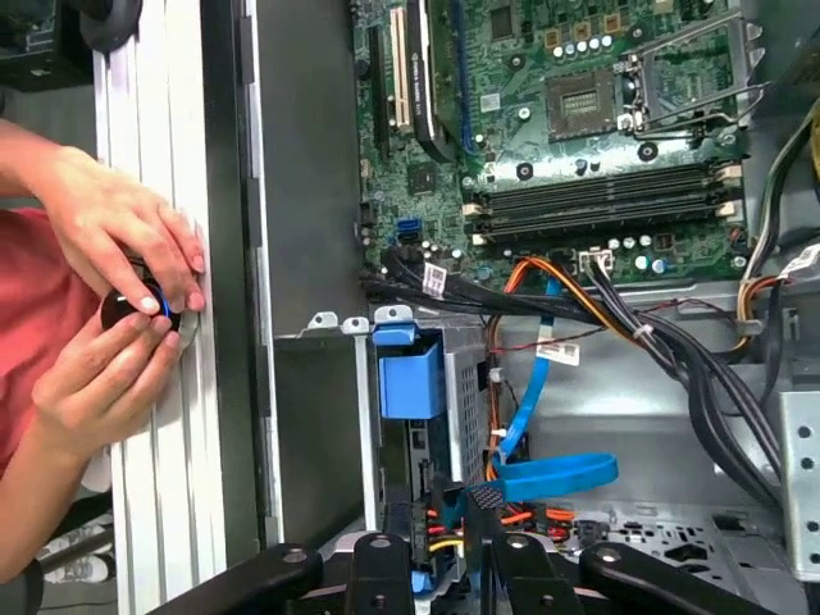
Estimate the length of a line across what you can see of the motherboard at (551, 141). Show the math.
True size ~ 24.9 cm
Endpoints: (360, 145), (743, 139)
Size in pixels = sqrt((743 - 360)**2 + (145 - 139)**2) = 383 px
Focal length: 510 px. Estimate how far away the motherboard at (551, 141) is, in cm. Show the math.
Depth = focal length * true size / size in pixels = 510 * 24.9 / 383 = 33.2 cm
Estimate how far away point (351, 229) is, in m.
0.356
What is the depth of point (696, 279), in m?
0.307
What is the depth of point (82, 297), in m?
0.648
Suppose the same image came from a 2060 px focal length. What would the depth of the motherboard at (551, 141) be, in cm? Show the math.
Depth = focal length * true size / size in pixels = 2060 * 24.9 / 383 = 133.9 cm
